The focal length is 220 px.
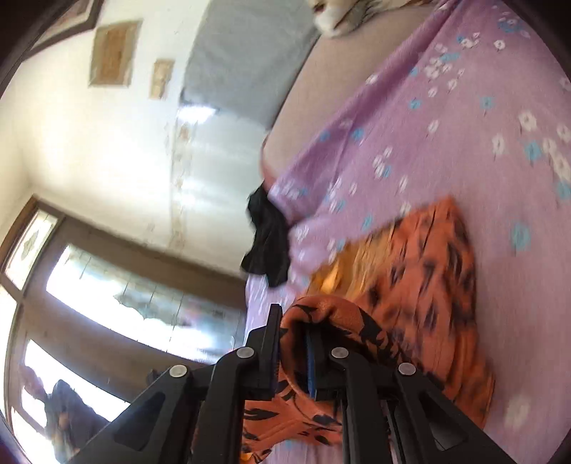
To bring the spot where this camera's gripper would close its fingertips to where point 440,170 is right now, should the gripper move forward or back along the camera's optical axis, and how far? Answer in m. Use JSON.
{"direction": "forward", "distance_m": 0.053}

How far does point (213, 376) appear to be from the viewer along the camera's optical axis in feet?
0.20

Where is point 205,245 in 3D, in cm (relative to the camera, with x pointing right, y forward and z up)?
(-54.5, 135.2, 3.9)

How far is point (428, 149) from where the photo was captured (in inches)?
7.99

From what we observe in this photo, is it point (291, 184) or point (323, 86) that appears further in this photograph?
point (291, 184)

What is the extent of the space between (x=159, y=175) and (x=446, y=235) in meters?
1.15

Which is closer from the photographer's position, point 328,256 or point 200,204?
point 328,256

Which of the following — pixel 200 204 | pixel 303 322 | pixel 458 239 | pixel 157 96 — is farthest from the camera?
pixel 200 204

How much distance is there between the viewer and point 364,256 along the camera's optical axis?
25.4 cm

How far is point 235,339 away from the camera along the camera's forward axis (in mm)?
1208

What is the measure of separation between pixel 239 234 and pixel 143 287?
690mm

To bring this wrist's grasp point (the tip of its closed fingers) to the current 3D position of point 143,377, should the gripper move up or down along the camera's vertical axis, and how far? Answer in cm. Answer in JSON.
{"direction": "down", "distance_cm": 63.2}

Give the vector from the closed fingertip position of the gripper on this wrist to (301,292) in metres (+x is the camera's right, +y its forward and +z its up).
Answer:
(0.023, 0.316, -0.047)

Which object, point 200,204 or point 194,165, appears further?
point 200,204

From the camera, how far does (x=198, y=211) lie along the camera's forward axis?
43.42 inches

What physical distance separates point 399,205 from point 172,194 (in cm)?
111.0

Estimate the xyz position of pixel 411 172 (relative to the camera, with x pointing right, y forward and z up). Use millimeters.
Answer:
(152, 229, 99)

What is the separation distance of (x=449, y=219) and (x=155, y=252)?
148.9 cm

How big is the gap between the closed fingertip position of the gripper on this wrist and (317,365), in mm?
58

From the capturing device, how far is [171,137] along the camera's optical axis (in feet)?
2.45

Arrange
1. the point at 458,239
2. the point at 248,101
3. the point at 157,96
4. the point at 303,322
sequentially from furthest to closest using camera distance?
the point at 157,96 → the point at 248,101 → the point at 458,239 → the point at 303,322

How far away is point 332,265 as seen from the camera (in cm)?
32.1

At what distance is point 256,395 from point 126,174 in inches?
51.35

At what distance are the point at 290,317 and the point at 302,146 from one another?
426mm

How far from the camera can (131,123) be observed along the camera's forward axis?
66.7 cm

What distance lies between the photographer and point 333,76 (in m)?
0.32

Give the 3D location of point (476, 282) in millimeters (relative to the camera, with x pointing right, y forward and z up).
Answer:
(141, 119, -23)
